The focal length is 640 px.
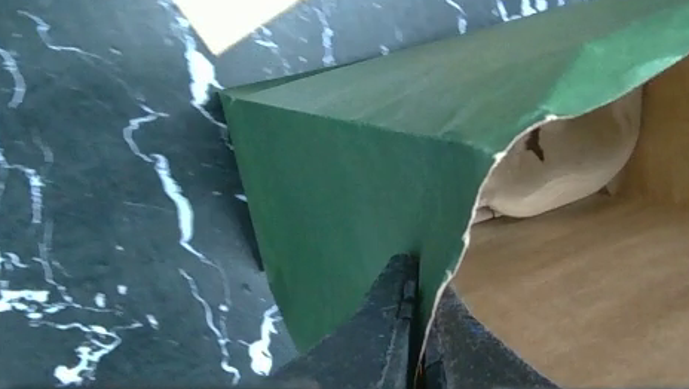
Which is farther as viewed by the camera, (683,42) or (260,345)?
(260,345)

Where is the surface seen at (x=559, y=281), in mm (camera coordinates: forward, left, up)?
(286, -99, -40)

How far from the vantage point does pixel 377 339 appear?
9.0 centimetres

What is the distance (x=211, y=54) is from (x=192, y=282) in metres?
0.123

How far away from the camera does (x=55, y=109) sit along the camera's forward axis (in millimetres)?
328

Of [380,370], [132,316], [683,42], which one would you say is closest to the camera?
[380,370]

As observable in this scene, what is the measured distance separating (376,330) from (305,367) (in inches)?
0.54

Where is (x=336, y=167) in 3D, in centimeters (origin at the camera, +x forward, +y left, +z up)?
(16.0, 0.1, 0.7)

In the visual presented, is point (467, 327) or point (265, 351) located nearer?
point (467, 327)

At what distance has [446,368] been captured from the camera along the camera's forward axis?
0.080 meters

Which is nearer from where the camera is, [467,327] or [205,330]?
[467,327]

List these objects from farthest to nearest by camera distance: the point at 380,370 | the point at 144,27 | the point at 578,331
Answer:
1. the point at 144,27
2. the point at 578,331
3. the point at 380,370

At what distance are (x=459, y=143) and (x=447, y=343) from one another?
31 mm

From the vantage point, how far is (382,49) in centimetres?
35.9

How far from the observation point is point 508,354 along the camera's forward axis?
0.082 meters

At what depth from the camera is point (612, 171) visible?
353 millimetres

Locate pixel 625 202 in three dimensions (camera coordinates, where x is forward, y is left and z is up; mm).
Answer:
(348, -160, -5)

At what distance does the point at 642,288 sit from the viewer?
0.260 metres

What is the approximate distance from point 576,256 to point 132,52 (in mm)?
241

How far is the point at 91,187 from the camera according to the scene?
34.0cm

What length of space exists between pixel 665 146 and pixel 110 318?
1.009 feet

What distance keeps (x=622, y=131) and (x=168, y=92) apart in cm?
24.4

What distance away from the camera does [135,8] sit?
326mm
